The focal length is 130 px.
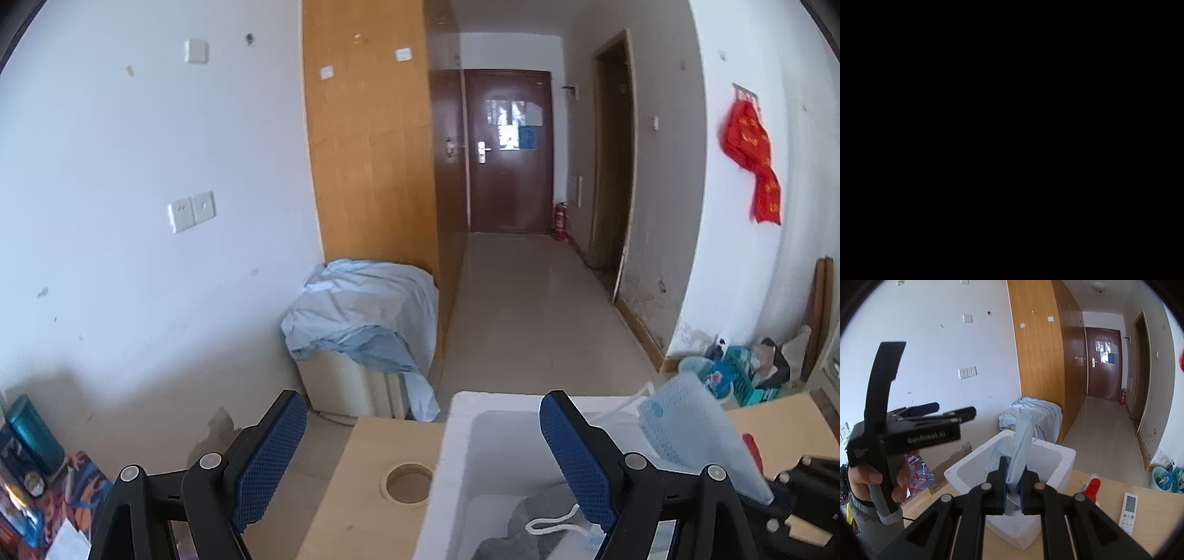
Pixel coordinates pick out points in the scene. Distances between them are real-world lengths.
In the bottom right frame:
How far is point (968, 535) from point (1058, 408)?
1.497m

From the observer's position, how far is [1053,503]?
62 millimetres

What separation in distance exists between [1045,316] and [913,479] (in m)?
1.717

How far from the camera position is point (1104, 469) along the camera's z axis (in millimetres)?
1132

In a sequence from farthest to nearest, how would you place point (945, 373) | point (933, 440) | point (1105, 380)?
point (1105, 380) → point (945, 373) → point (933, 440)

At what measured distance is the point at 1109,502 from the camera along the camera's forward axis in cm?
23.2

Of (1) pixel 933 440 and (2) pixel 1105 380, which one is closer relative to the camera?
(1) pixel 933 440

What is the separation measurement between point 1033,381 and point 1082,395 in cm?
167.7

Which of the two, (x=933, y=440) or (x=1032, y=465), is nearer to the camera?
(x=933, y=440)

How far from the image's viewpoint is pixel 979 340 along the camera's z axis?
3.338 ft

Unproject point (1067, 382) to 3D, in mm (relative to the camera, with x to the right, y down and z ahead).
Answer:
(666, -534, 1418)

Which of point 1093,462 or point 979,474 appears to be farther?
point 1093,462

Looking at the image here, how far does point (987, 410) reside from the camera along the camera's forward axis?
51.62 inches

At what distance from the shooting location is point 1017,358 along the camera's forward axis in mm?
1494

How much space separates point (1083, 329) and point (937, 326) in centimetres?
323.2

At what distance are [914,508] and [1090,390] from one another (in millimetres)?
4080

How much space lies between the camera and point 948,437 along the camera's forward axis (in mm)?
106

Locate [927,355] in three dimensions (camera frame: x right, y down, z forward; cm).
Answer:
(-61.2, -51.6, 70.3)

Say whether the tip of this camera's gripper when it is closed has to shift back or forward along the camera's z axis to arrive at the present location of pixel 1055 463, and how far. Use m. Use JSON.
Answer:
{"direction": "forward", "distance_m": 0.107}

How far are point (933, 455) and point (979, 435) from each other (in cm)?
51.9

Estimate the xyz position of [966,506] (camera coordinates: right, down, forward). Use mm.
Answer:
(-25, 44, 60)

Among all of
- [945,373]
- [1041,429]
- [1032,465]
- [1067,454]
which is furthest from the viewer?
[1041,429]

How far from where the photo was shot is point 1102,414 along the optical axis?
87.38 inches

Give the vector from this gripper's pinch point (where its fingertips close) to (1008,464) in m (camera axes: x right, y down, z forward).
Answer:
(-0.004, -0.004, -0.020)

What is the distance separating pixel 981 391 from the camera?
119.3 cm

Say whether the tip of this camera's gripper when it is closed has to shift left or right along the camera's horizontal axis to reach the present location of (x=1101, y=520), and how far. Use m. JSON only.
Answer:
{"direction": "right", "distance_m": 0.047}

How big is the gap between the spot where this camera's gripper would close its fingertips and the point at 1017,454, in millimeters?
33
